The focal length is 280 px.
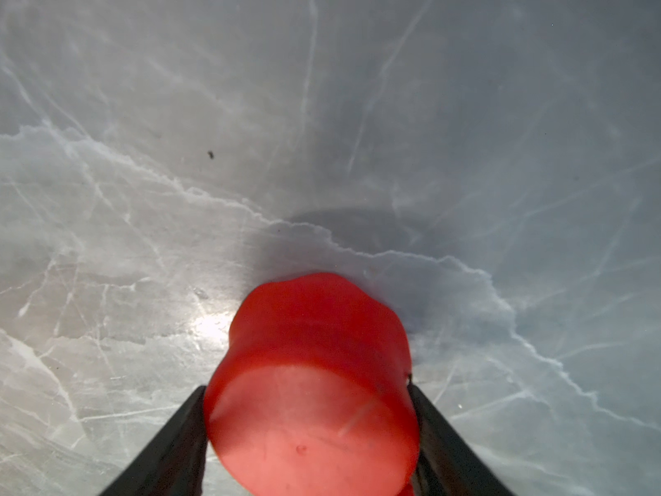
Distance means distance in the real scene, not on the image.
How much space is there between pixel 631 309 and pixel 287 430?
0.109 meters

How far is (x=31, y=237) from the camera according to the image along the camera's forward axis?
0.096 meters

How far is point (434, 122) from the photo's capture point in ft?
0.247

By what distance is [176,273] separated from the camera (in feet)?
0.322

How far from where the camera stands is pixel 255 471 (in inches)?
3.31

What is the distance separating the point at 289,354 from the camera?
0.241 feet

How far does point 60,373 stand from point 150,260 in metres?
0.088

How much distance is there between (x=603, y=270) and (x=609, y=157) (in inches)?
1.24

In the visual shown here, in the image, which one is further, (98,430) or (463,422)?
(98,430)

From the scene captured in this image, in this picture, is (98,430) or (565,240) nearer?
(565,240)

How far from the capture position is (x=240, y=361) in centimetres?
7.6

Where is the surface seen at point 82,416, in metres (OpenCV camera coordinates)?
(-0.130, 0.082, 0.136)

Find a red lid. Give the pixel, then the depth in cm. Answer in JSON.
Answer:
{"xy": [318, 386], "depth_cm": 7.4}

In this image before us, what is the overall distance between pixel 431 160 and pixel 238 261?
0.068 m

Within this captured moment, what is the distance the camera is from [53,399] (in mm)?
132

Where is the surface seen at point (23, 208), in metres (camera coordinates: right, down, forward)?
(-0.112, -0.013, 0.091)

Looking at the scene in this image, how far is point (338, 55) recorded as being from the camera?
70 millimetres

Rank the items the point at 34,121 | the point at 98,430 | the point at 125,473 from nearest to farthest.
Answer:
the point at 125,473 → the point at 34,121 → the point at 98,430
